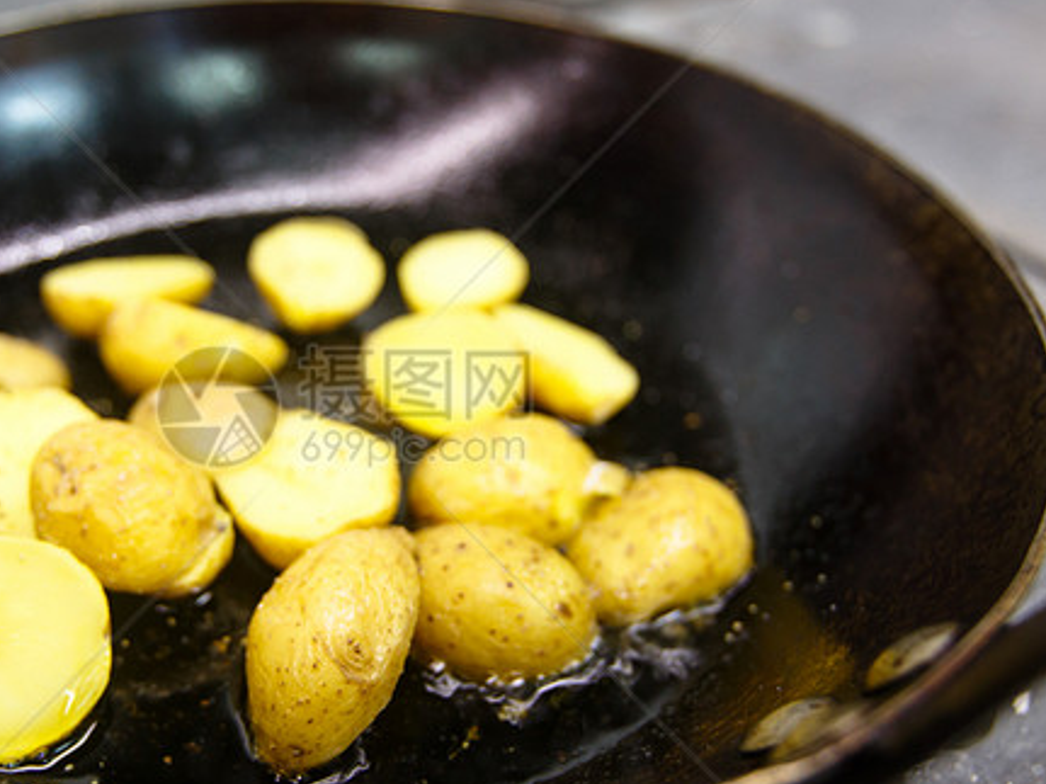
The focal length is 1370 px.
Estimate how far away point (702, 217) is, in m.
0.38
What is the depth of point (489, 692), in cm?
28.0
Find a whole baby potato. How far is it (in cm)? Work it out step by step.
Position in the image: (328, 646)
Endpoints: (273, 768), (384, 527)
Size in the image = sqrt((384 - 273)**2 + (768 - 527)**2) = 265 px
Physical size ~ 5.1 cm
Depth = focal length * physical size / size in the image = 1370 * 5.1 / 265 = 26.4 cm
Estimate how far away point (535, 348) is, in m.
0.35
